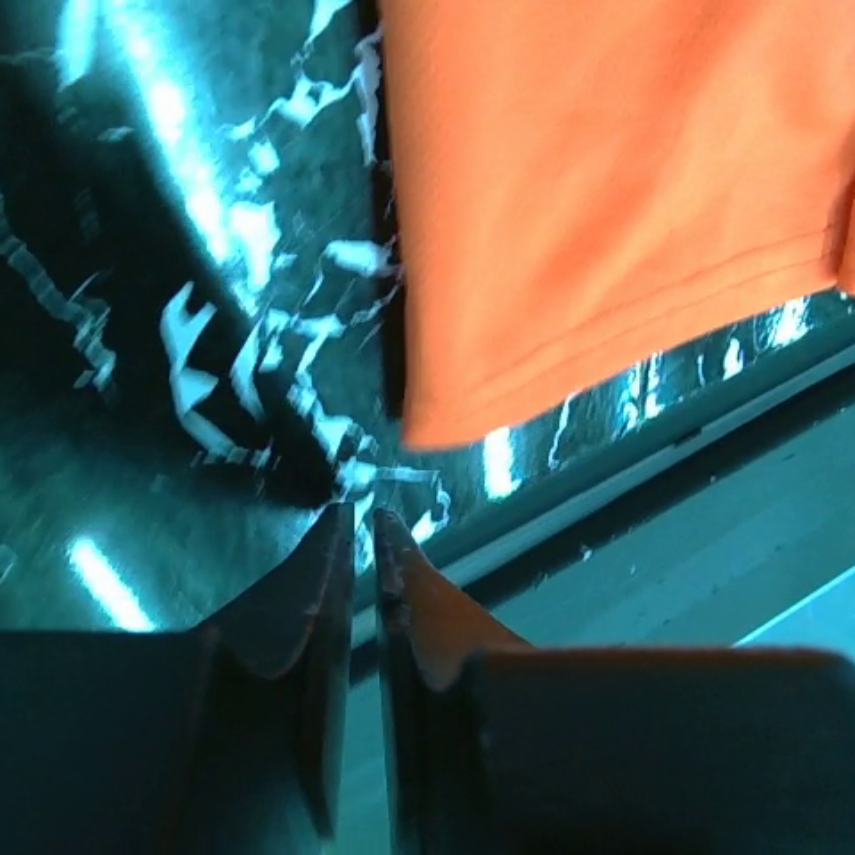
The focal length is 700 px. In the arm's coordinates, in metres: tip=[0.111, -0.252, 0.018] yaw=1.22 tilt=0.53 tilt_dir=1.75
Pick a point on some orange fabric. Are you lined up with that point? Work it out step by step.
Orange fabric: at (636, 173)
Spot straight below the gripper: (362, 524)
Gap right in the image ≈ 0.061 m
Gap up in the image ≈ 0.067 m
Image right, in the arm's axes = (cos(yaw), sin(yaw)) = (cos(1.22), sin(1.22)) = (0.344, 0.939)
Image up, in the arm's axes = (-sin(yaw), cos(yaw)) = (-0.939, 0.344)
Move = gap right * image right + gap up * image up = 0.061 * (0.344, 0.939) + 0.067 * (-0.939, 0.344) = (-0.042, 0.080) m
Target = tip + move = (0.111, -0.252) + (-0.042, 0.080) = (0.069, -0.172) m
Length of the move = sqrt((-0.042)^2 + 0.080^2) = 0.090 m
Lined up (within 0.02 m)? 0.090 >= 0.02, so no
